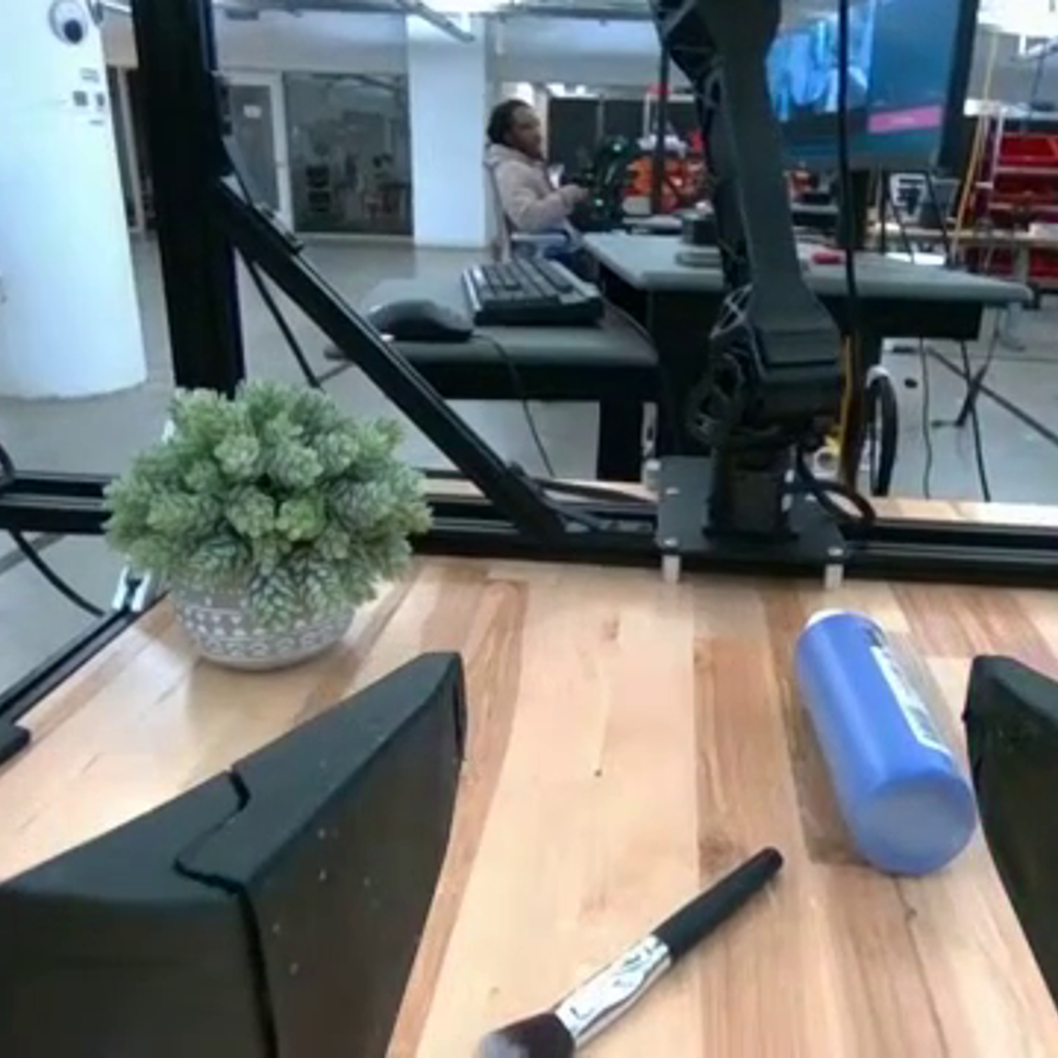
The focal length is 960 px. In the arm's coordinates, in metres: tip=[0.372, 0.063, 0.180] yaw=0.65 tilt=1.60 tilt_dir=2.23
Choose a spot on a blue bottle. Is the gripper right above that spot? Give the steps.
Blue bottle: at (886, 745)
Going straight down, the gripper lands: below the image
Gap right in the image ≈ 0.094 m
Gap up in the image ≈ 0.229 m
Image right, in the arm's axes = (cos(yaw), sin(yaw)) = (cos(0.65), sin(0.65)) = (0.796, 0.605)
Image up, in the arm's axes = (-sin(yaw), cos(yaw)) = (-0.605, 0.796)
Move = gap right · image right + gap up · image up = 0.094 · (0.796, 0.605) + 0.229 · (-0.605, 0.796) = (-0.064, 0.239) m
New position = tip + move = (0.372, 0.063) + (-0.064, 0.239) = (0.308, 0.302) m
Length of the move = √((-0.064)² + 0.239²) = 0.247 m
Lined up (within 0.02 m)? 0.247 ≥ 0.02, so no
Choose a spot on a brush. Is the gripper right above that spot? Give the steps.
Brush: at (639, 962)
Going straight down, the gripper lands: below the image
Gap right in the image ≈ -0.002 m
Gap up in the image ≈ 0.155 m
Image right, in the arm's axes = (cos(yaw), sin(yaw)) = (cos(0.65), sin(0.65)) = (0.796, 0.605)
Image up, in the arm's axes = (-sin(yaw), cos(yaw)) = (-0.605, 0.796)
Move = gap right · image right + gap up · image up = -0.002 · (0.796, 0.605) + 0.155 · (-0.605, 0.796) = (-0.095, 0.122) m
New position = tip + move = (0.372, 0.063) + (-0.095, 0.122) = (0.277, 0.185) m
Length of the move = √((-0.095)² + 0.122²) = 0.155 m
Lined up (within 0.02 m)? 0.155 ≥ 0.02, so no
